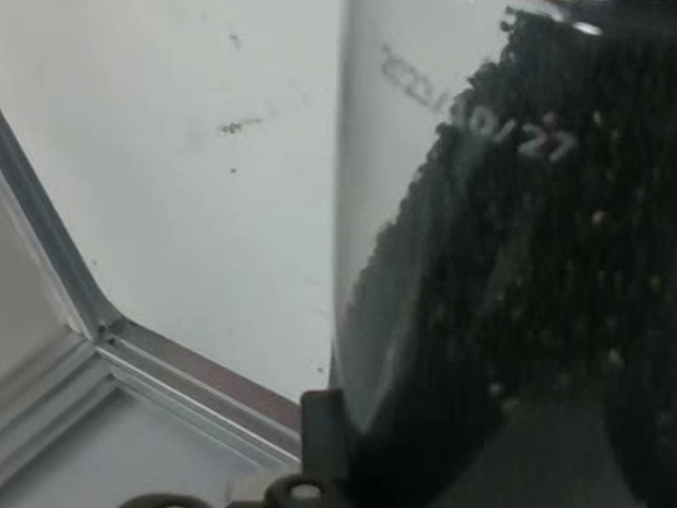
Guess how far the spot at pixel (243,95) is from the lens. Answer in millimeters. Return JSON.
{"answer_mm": 506}
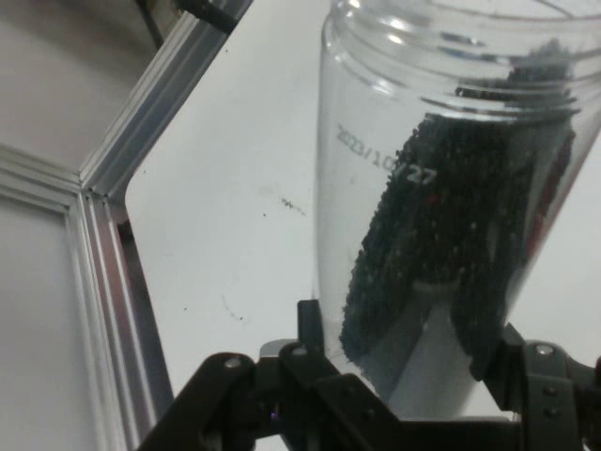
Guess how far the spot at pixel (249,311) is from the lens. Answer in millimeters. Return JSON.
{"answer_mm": 523}
